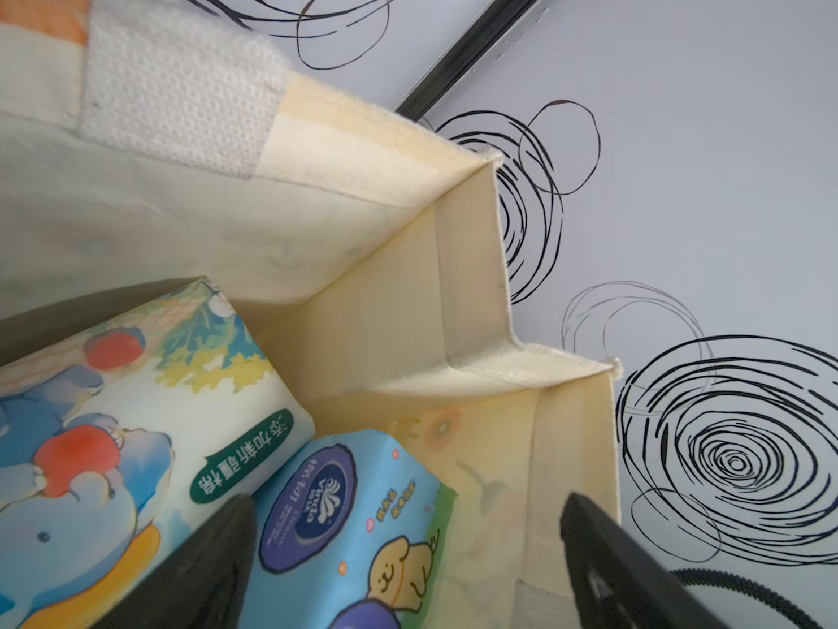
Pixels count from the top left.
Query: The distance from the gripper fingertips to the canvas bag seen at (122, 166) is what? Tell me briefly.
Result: About 10.7 cm straight-line.
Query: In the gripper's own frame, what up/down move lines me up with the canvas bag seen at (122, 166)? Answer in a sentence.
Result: Move the gripper 7.2 cm up.
